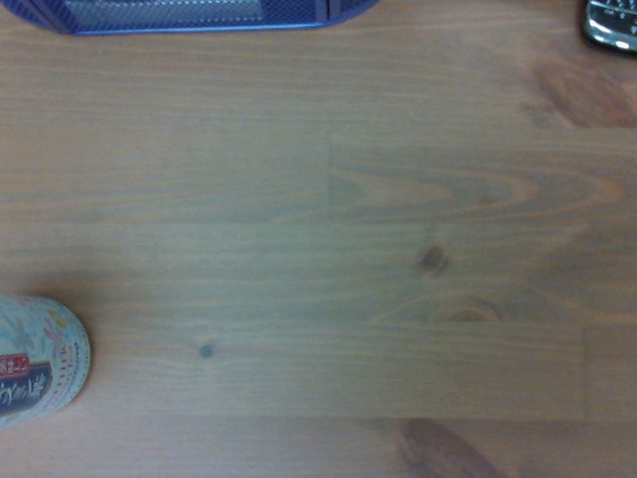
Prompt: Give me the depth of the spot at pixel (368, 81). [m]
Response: 0.382 m

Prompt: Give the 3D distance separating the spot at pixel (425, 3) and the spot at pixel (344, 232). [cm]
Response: 11.7 cm

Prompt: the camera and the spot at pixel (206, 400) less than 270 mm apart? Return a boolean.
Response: False

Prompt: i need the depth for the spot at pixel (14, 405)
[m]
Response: 0.287 m

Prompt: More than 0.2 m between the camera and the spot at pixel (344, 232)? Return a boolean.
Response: True

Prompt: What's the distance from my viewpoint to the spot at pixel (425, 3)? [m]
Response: 0.385 m

